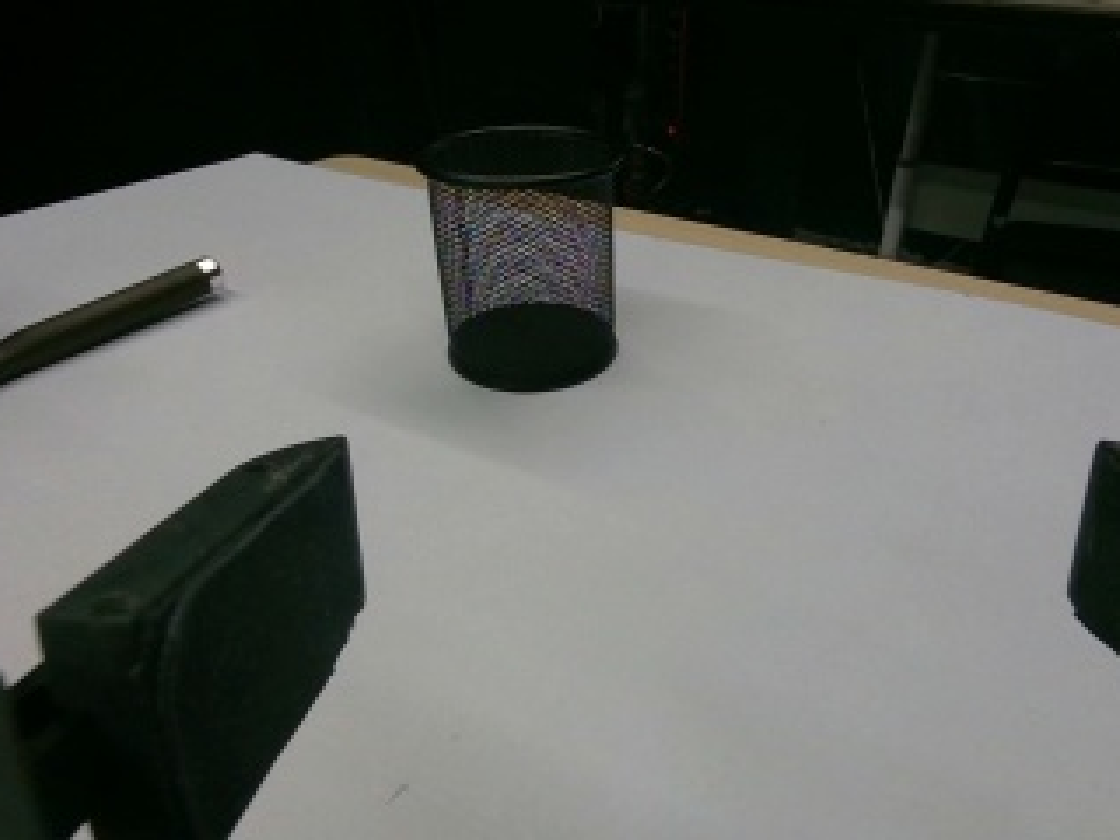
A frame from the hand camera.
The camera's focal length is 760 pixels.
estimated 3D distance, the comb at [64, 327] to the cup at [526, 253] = 23.4 cm
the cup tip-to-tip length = 12.6 cm
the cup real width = 7.4 cm
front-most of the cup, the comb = The cup
